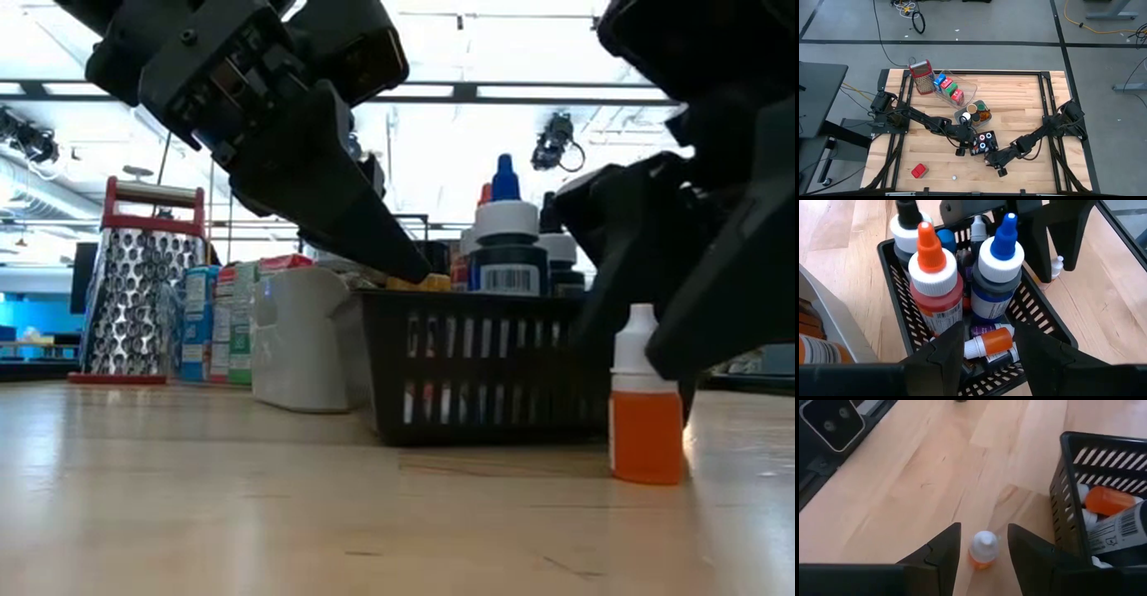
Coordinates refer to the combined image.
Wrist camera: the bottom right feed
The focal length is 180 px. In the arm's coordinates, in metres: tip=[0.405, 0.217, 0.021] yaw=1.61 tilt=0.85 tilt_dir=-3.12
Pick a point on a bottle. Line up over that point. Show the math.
Bottle: at (983, 550)
Spot straight below the gripper: (984, 542)
Error right in the image ≈ -0.005 m
Error up in the image ≈ -0.015 m
Image right, in the arm's axes = (cos(yaw), sin(yaw)) = (cos(1.61), sin(1.61)) = (-0.039, 0.999)
Image up, in the arm's axes = (-sin(yaw), cos(yaw)) = (-0.999, -0.039)
Move = error right * image right + error up * image up = -0.005 * (-0.039, 0.999) + (-0.015) * (-0.999, -0.039) = (0.015, -0.004) m
Target = tip + move = (0.405, 0.217) + (0.015, -0.004) = (0.420, 0.213) m
Length of the move = sqrt(0.015^2 + (-0.004)^2) = 0.016 m
Lined up to begin with (within 0.02 m)? 0.016 < 0.02, so yes
